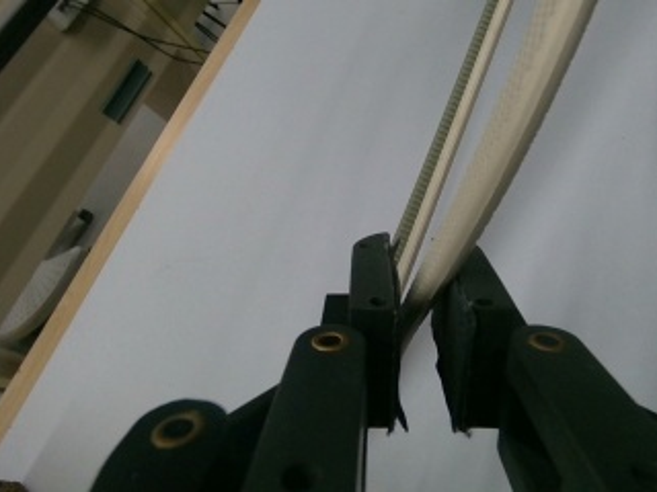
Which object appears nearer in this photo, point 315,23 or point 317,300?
point 317,300

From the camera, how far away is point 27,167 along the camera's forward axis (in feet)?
4.189

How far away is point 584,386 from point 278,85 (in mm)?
373

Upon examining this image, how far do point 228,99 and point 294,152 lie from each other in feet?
0.465

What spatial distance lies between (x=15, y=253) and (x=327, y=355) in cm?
147.3

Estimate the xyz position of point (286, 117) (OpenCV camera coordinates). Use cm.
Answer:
(-3.2, -10.1, 35.5)

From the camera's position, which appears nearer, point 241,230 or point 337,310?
point 337,310

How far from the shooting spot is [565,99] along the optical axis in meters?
0.212

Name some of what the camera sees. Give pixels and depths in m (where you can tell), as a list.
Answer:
- shoulder bar [491, 193]: 0.076 m
- thin ribbed rail [446, 154]

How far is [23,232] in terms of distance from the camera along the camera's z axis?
1.289 metres

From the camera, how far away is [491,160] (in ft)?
0.244

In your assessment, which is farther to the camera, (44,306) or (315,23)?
(44,306)

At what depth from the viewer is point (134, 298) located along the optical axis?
0.356m

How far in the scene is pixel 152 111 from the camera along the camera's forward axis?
2.190 meters

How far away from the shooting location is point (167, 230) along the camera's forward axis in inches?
14.84

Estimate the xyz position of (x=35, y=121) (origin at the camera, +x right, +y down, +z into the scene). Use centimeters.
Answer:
(-79.2, -33.8, 128.0)

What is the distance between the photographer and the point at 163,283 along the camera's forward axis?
0.342 metres
